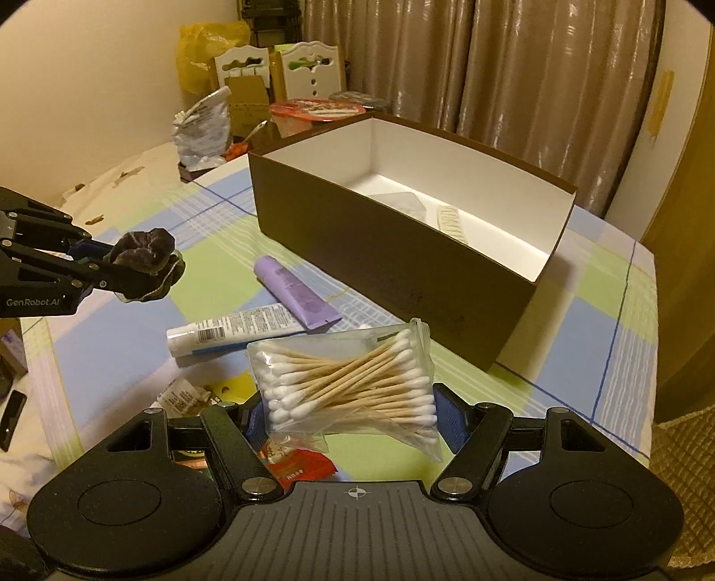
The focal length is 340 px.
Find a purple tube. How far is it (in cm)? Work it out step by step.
Position in the image: (296, 297)
Edge pixels: (284, 306), (303, 283)
Apparent size = √((303 − 284)² + (306 − 283)²) = 30 px
Real size ≈ 3.1 cm
Distance from the camera = focal length × real size / apparent size = 340 × 3.1 / 30 = 35.1 cm
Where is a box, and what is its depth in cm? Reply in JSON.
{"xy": [316, 180], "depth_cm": 30.0}
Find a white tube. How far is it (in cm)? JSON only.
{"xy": [269, 321], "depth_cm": 31.9}
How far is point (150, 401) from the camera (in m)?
0.261
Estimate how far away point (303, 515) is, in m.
0.048
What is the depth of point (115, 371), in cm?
27.6
